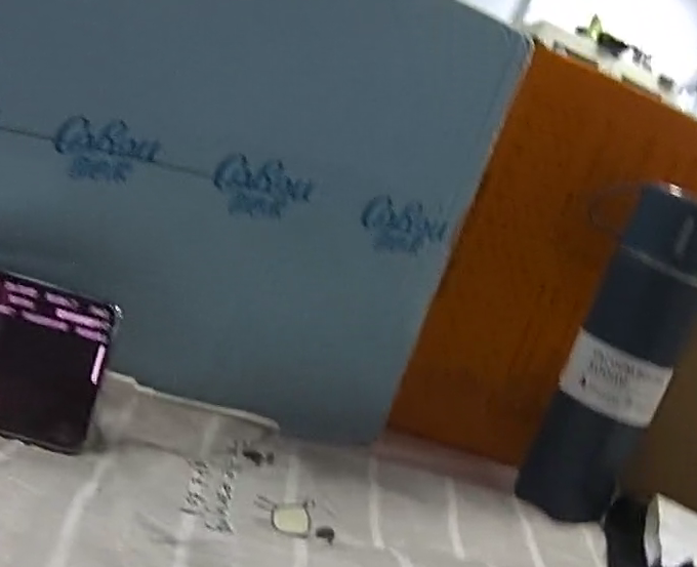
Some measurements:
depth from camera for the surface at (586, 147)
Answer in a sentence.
That's 50.0 cm.
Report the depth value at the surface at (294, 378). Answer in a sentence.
It's about 44.8 cm away.
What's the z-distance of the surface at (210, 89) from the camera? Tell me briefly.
Maybe 39.1 cm.
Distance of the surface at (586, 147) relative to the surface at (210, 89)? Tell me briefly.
Estimated: 25.5 cm.
